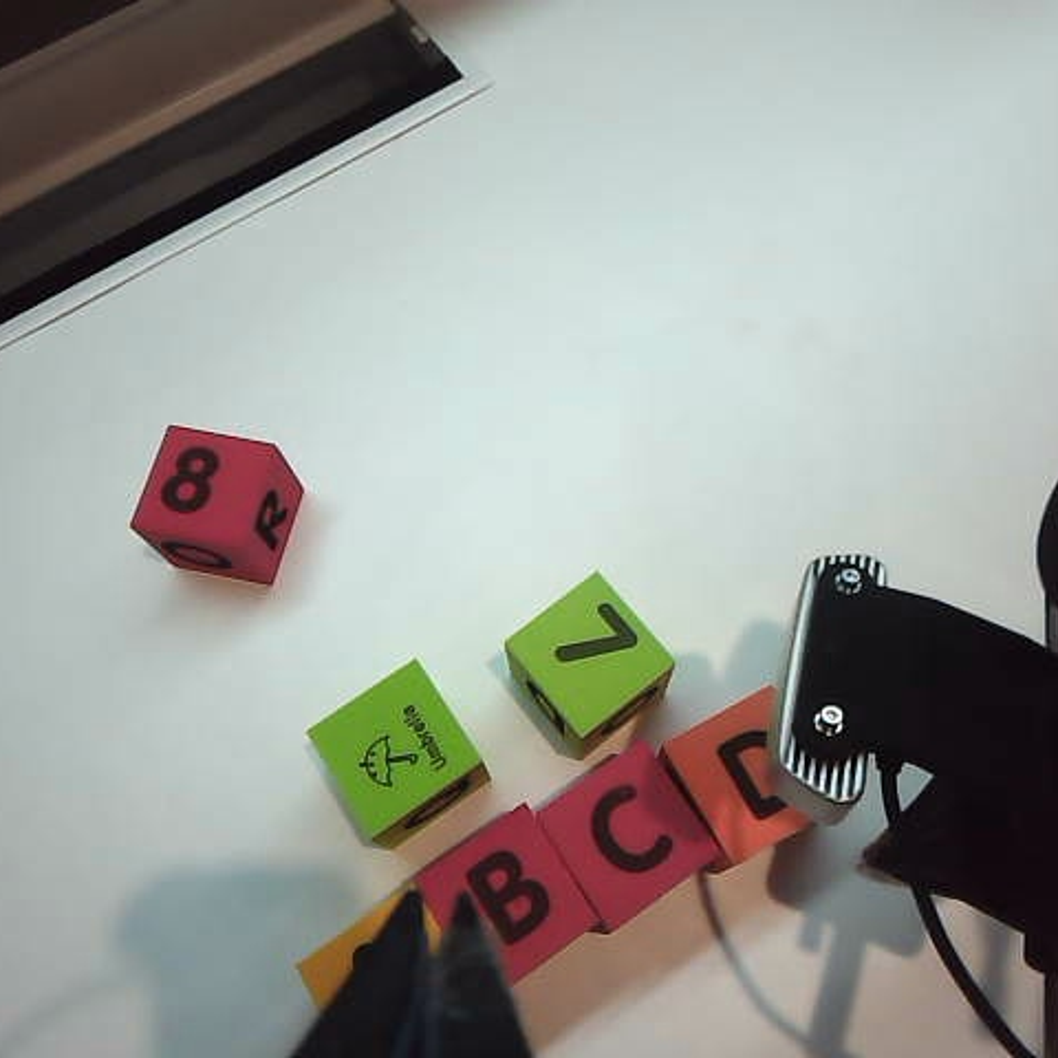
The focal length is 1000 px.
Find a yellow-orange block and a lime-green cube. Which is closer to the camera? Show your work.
Yellow-orange block: pixel (325, 970), depth ~ 36.2 cm
Lime-green cube: pixel (589, 662), depth ~ 40.0 cm
Comparison: 36.2 < 40.0
Closer to the camera: yellow-orange block
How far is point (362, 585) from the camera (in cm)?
47.1
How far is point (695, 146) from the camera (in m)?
0.558
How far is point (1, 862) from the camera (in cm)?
43.1
